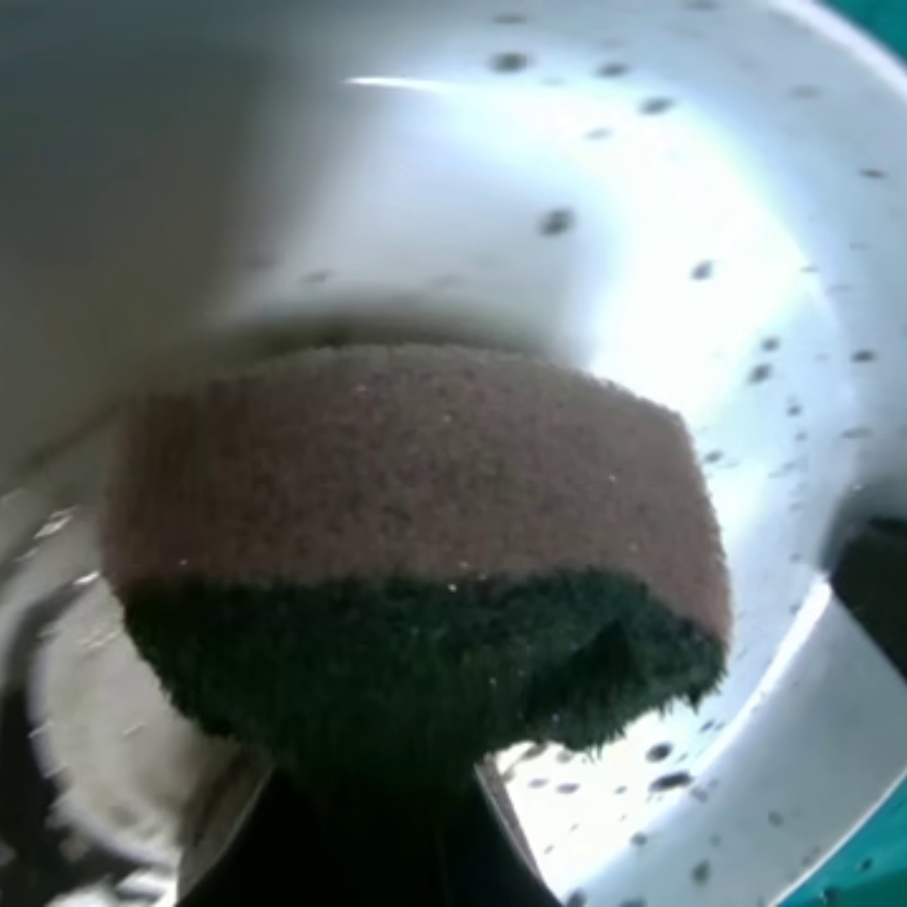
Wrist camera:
- physical length of the sponge: 5.4 centimetres
- the sponge - width: 3.7 centimetres
- the sponge z distance from camera: 6.4 centimetres
